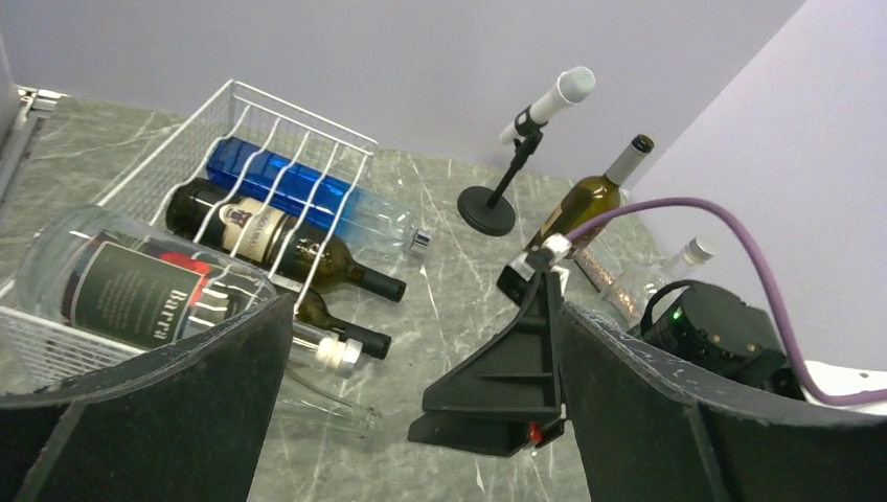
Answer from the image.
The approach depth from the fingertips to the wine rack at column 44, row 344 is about 8 centimeters.
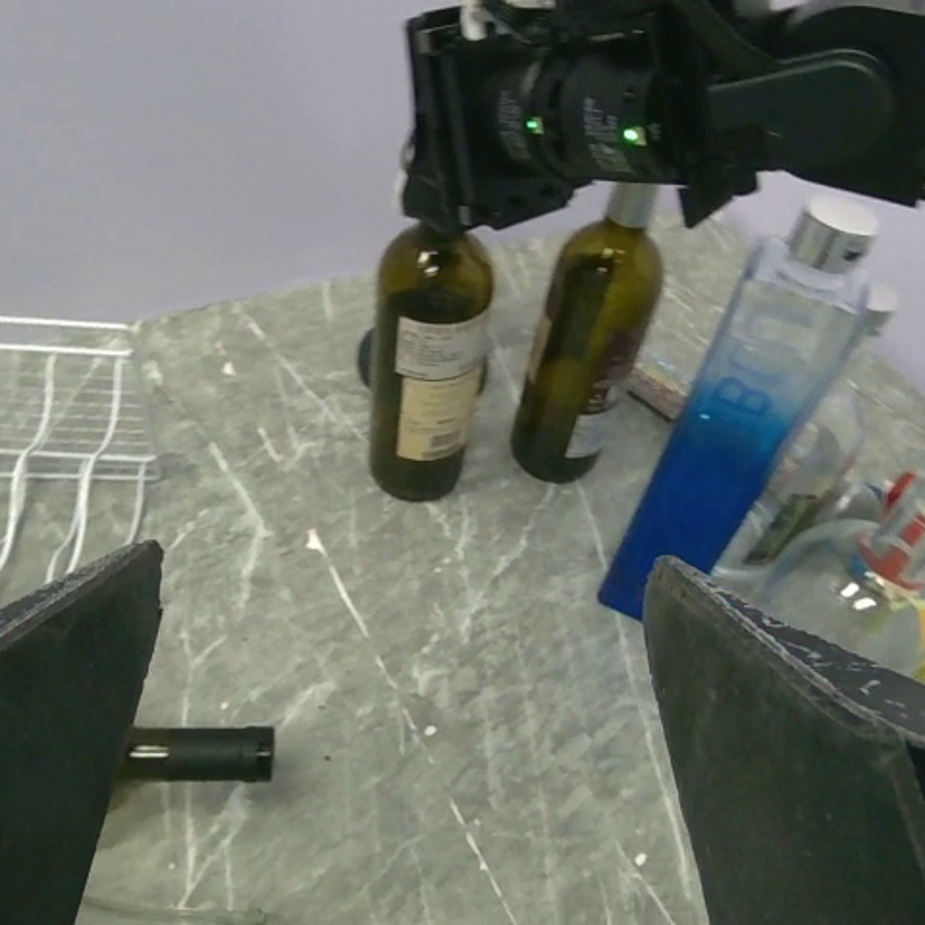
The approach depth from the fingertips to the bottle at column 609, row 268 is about 35 centimeters.
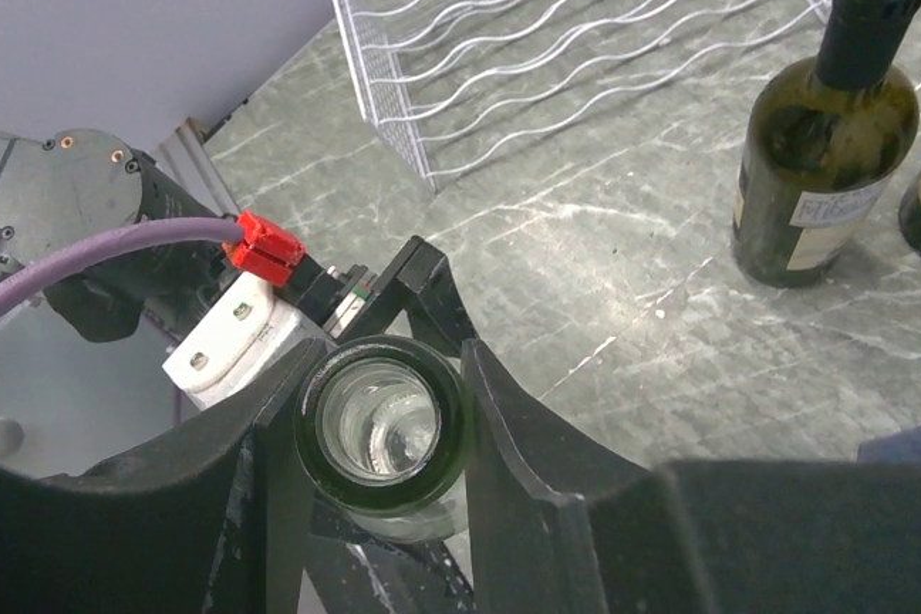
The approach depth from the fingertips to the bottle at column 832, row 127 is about 16 centimeters.
